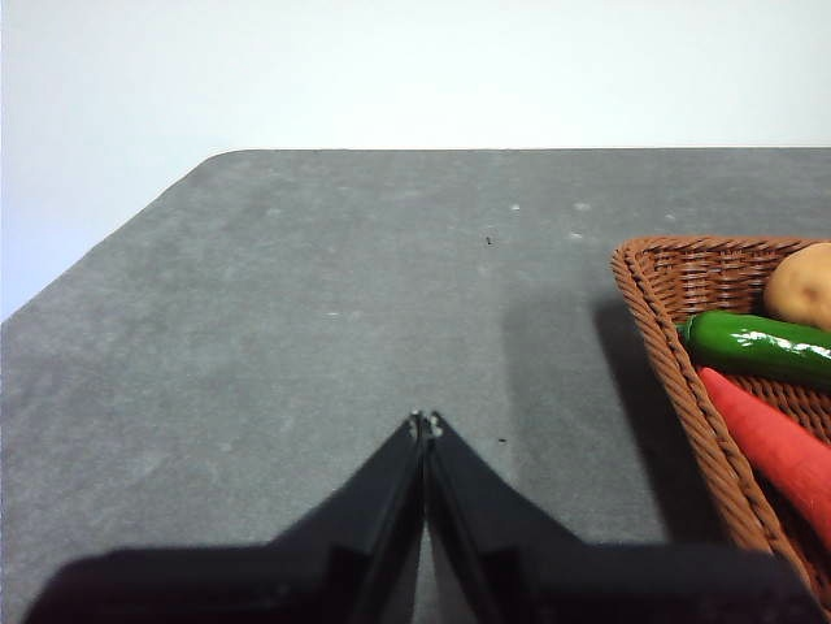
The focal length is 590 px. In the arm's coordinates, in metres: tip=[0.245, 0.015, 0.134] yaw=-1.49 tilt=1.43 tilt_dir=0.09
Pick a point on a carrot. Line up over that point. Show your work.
Carrot: at (778, 449)
Where the gripper would land: below the image
Offset right in the image ≈ 0.144 m
Offset up in the image ≈ 0.095 m
Image right, in the arm's axes = (cos(yaw), sin(yaw)) = (cos(-1.49), sin(-1.49)) = (0.081, -0.997)
Image up, in the arm's axes = (-sin(yaw), cos(yaw)) = (0.997, 0.081)
Move = offset right · image right + offset up · image up = 0.144 · (0.081, -0.997) + 0.095 · (0.997, 0.081) = (0.106, -0.136) m
Target = tip + move = (0.245, 0.015) + (0.106, -0.136) = (0.351, -0.121) m
Distance to move = √(0.106² + (-0.136)²) = 0.172 m
Lined up already (within 0.02 m)? 0.172 ≥ 0.02, so no
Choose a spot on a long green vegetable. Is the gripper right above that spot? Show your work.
Long green vegetable: at (760, 347)
Where the gripper would land: below the image
Offset right in the image ≈ 0.176 m
Offset up in the image ≈ 0.174 m
Image right, in the arm's axes = (cos(yaw), sin(yaw)) = (cos(-1.49), sin(-1.49)) = (0.081, -0.997)
Image up, in the arm's axes = (-sin(yaw), cos(yaw)) = (0.997, 0.081)
Move = offset right · image right + offset up · image up = 0.176 · (0.081, -0.997) + 0.174 · (0.997, 0.081) = (0.188, -0.161) m
Target = tip + move = (0.245, 0.015) + (0.188, -0.161) = (0.433, -0.146) m
Distance to move = √(0.188² + (-0.161)²) = 0.248 m
Lined up (within 0.02 m)? 0.248 ≥ 0.02, so no
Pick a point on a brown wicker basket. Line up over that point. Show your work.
Brown wicker basket: at (681, 389)
Where the gripper would land: below the image
Offset right in the image ≈ 0.103 m
Offset up in the image ≈ 0.105 m
Image right, in the arm's axes = (cos(yaw), sin(yaw)) = (cos(-1.49), sin(-1.49)) = (0.081, -0.997)
Image up, in the arm's axes = (-sin(yaw), cos(yaw)) = (0.997, 0.081)
Move = offset right · image right + offset up · image up = 0.103 · (0.081, -0.997) + 0.105 · (0.997, 0.081) = (0.113, -0.094) m
Target = tip + move = (0.245, 0.015) + (0.113, -0.094) = (0.358, -0.079) m
Distance to move = √(0.113² + (-0.094)²) = 0.147 m
Lined up already (within 0.02 m)? 0.147 ≥ 0.02, so no
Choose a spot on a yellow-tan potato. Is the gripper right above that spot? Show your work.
Yellow-tan potato: at (805, 285)
Where the gripper would land: below the image
Offset right in the image ≈ 0.205 m
Offset up in the image ≈ 0.197 m
Image right, in the arm's axes = (cos(yaw), sin(yaw)) = (cos(-1.49), sin(-1.49)) = (0.081, -0.997)
Image up, in the arm's axes = (-sin(yaw), cos(yaw)) = (0.997, 0.081)
Move = offset right · image right + offset up · image up = 0.205 · (0.081, -0.997) + 0.197 · (0.997, 0.081) = (0.213, -0.188) m
Target = tip + move = (0.245, 0.015) + (0.213, -0.188) = (0.458, -0.173) m
Distance to move = √(0.213² + (-0.188)²) = 0.284 m
Lined up (within 0.02 m)? 0.284 ≥ 0.02, so no
